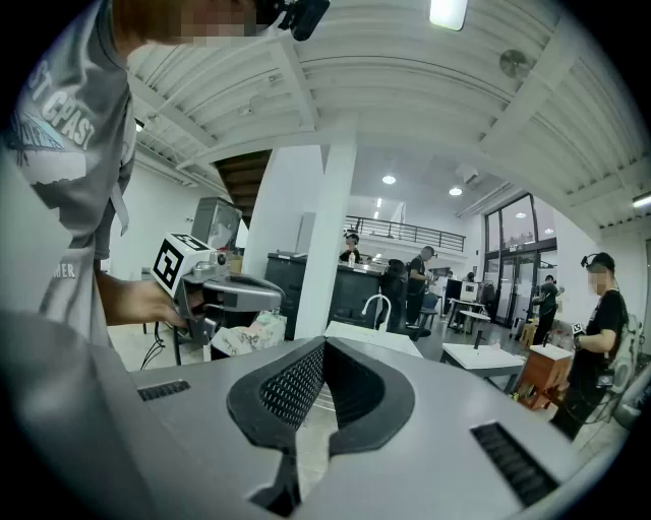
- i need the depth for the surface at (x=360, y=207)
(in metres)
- I'd say 6.866 metres.
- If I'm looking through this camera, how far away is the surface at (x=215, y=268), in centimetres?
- The surface at (x=215, y=268) sits about 19.2 centimetres away.
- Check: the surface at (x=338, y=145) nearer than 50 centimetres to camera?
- No
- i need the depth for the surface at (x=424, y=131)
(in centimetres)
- Around 108.9 centimetres.
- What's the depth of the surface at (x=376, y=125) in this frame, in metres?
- Maybe 1.177 metres.
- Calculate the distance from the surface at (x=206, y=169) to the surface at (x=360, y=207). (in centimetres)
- My estimate is 607.7 centimetres.
